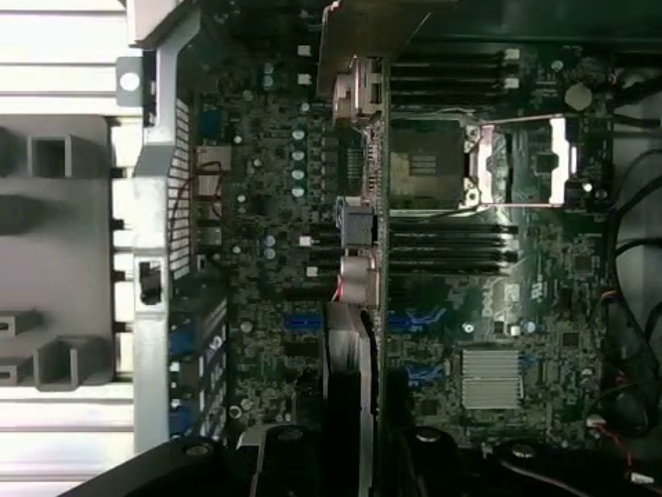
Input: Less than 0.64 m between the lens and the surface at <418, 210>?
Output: Yes.
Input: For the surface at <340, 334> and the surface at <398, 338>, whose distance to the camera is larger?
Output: The surface at <398, 338>.
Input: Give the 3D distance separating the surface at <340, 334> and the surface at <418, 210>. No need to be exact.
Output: 0.27 m.
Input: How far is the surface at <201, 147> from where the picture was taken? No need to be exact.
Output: 0.36 m.
